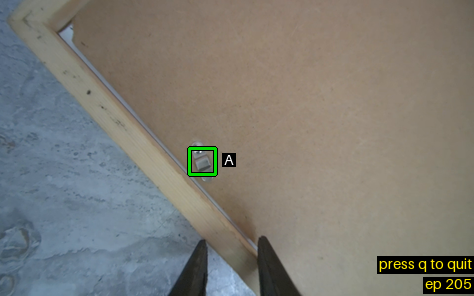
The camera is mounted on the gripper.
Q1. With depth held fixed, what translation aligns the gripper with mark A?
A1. Move the gripper 0.018 metres left and 0.033 metres up.

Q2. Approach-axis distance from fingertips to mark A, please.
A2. I'd say 0.035 metres.

